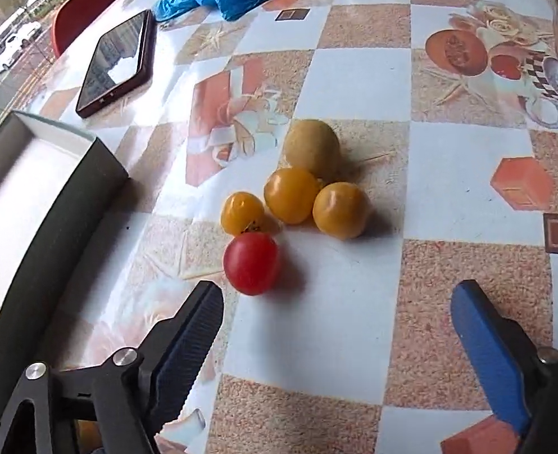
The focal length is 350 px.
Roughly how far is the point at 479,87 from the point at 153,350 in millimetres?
195

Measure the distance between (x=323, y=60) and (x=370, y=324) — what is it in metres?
0.16

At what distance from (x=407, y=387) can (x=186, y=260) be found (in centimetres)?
10.9

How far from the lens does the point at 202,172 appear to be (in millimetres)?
181

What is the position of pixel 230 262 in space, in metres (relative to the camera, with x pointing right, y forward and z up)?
(-0.019, 0.131, -0.014)

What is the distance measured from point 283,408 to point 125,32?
37.7cm

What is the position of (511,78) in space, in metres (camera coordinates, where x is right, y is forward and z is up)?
(0.133, 0.154, 0.085)

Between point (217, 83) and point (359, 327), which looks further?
point (217, 83)

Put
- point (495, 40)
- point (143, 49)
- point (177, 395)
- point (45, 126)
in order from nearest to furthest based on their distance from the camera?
point (177, 395) < point (495, 40) < point (45, 126) < point (143, 49)

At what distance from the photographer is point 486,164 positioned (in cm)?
13.6

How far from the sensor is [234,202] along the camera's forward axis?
0.14m

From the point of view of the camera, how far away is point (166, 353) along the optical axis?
0.08m

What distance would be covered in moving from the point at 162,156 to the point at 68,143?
0.09 metres

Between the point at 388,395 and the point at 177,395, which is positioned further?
the point at 388,395

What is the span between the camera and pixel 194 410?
0.13 meters

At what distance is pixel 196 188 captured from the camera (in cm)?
17.7

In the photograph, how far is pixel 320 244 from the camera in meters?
0.14

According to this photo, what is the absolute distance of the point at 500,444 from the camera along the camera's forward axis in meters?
0.09

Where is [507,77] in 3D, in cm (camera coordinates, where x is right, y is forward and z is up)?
(13.1, 15.5, 8.6)

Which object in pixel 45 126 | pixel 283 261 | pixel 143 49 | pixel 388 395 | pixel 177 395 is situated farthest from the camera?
pixel 143 49

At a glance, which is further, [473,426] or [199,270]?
[199,270]

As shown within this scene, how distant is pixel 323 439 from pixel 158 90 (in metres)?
0.24

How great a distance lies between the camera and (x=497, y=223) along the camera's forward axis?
0.12 metres
